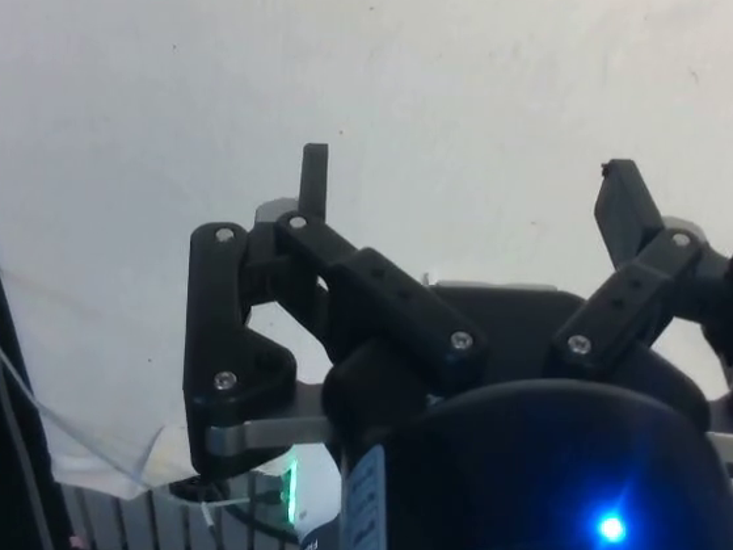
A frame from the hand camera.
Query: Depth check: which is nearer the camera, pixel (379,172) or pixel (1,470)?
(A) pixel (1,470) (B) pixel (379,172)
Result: B
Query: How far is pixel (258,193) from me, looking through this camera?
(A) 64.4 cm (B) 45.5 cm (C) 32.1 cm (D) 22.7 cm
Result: A
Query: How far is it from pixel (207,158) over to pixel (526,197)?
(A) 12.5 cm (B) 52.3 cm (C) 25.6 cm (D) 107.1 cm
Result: C
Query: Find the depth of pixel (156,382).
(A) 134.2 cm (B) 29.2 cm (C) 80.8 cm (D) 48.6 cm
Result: C
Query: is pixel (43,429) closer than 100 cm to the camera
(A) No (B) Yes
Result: B
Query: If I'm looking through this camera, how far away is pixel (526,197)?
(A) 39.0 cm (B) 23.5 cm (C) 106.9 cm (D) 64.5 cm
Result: D
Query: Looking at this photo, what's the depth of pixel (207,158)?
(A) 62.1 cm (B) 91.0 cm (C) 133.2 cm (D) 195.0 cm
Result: A
